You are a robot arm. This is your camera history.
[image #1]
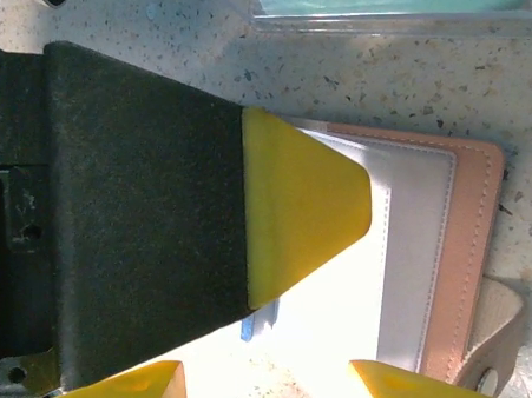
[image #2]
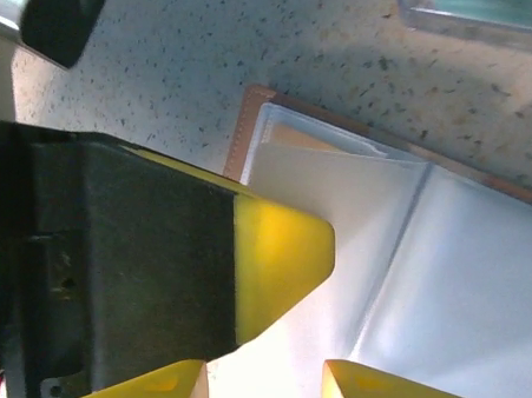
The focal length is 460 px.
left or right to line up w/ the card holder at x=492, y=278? right
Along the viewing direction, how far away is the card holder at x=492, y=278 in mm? around 148 mm
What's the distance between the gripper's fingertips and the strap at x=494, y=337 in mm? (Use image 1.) around 58 mm
